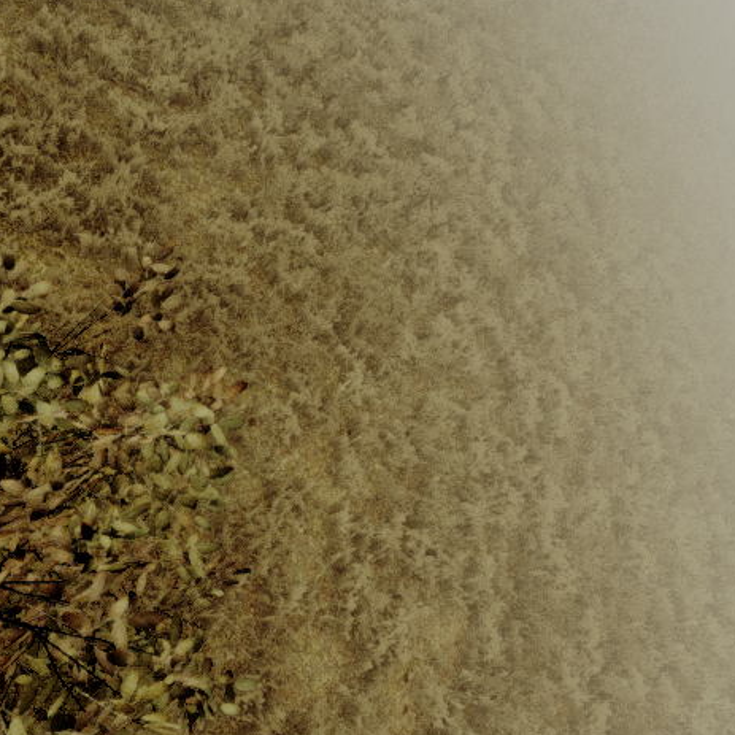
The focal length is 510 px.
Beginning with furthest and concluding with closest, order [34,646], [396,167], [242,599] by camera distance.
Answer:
1. [396,167]
2. [242,599]
3. [34,646]

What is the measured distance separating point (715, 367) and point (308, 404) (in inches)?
441

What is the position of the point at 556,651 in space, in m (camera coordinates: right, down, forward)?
(2.28, 3.37, 6.33)

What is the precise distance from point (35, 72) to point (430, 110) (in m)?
5.59

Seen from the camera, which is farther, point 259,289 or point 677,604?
point 677,604

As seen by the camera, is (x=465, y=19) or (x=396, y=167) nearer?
(x=396, y=167)

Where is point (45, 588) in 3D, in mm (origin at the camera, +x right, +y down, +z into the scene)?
(-1225, 830, 2081)

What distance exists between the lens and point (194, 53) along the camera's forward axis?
18.4 feet

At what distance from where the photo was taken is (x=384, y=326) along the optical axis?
6006 millimetres

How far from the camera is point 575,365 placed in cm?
858

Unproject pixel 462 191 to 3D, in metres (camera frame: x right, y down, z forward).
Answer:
(1.62, -3.00, 8.31)

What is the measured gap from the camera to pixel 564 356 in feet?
27.1

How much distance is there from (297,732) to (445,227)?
20.8ft

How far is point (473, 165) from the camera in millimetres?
8460

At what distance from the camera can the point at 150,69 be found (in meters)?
5.38

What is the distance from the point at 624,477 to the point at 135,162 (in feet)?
25.6

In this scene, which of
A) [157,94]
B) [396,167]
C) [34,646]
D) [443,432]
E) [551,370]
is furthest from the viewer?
[551,370]

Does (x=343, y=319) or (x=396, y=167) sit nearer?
(x=343, y=319)

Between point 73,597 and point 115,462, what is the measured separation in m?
0.61

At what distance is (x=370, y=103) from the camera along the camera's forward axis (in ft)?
25.8

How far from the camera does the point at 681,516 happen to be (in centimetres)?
878

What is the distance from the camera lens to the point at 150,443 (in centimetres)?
218

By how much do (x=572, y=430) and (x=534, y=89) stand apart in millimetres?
8212
